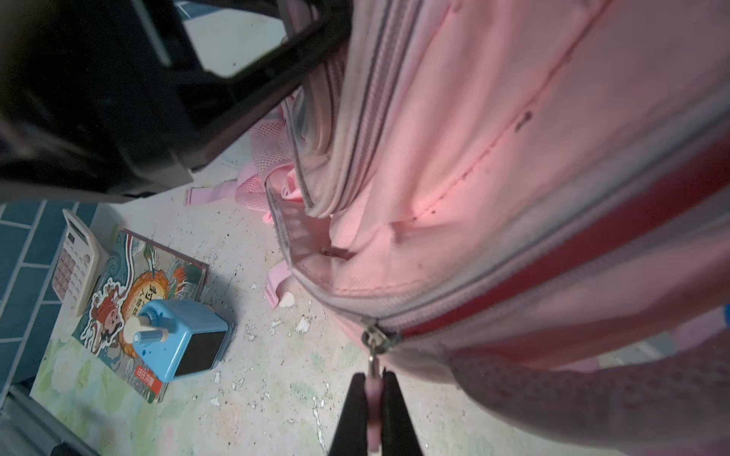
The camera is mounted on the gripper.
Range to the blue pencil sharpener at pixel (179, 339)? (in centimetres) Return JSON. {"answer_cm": 26.2}
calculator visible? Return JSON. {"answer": true}
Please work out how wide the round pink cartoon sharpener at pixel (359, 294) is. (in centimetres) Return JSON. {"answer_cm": null}
